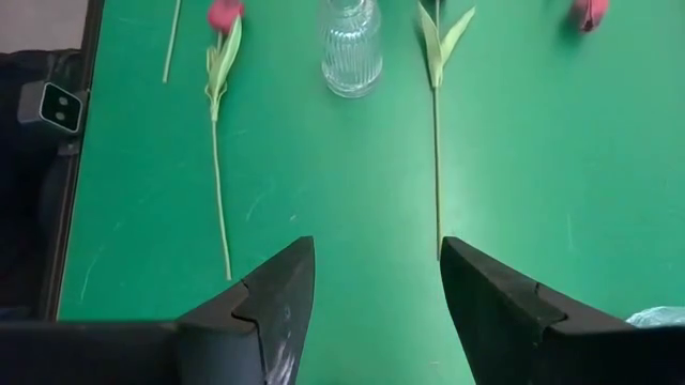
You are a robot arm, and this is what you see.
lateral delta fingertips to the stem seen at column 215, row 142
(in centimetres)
15.5 cm to the left

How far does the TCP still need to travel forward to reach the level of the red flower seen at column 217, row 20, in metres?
0.332 m

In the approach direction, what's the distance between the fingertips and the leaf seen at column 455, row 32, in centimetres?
32.6 cm

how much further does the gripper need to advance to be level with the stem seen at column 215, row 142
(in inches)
10.9 in

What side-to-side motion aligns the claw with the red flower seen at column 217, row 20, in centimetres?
15.6 cm to the left

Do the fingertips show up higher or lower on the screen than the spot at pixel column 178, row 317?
higher

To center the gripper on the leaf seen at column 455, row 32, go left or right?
right

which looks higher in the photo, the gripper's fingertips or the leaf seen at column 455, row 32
the leaf seen at column 455, row 32

